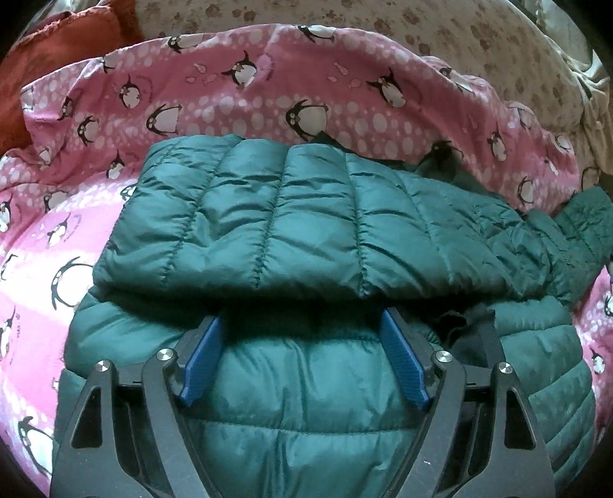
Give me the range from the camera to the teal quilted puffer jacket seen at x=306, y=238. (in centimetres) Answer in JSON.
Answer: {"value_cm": 11.8}
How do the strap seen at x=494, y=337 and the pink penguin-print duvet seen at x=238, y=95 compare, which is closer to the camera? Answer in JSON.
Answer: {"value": "strap"}
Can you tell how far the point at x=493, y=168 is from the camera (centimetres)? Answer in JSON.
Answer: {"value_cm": 25.6}
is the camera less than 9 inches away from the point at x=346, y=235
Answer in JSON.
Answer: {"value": true}
